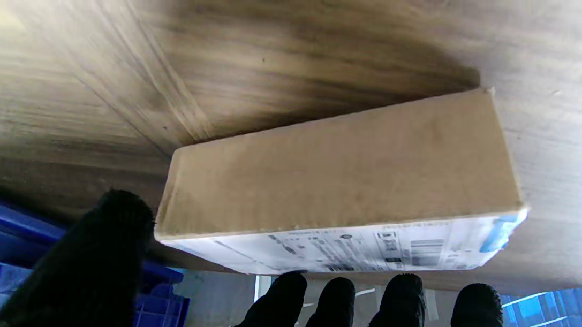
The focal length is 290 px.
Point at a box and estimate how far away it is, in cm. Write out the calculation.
Position in the image: (375, 190)
Endpoints: (159, 240), (512, 171)
Apparent size = sqrt((512 - 159)^2 + (240 - 171)^2) = 360 px
True size ≈ 11.1 cm
Distance = focal length * true size / apparent size = 290 * 11.1 / 360 = 8.9 cm
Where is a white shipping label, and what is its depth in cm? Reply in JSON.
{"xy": [453, 244], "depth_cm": 8.9}
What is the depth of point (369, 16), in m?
0.080
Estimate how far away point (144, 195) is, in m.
0.195
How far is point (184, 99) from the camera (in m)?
0.112
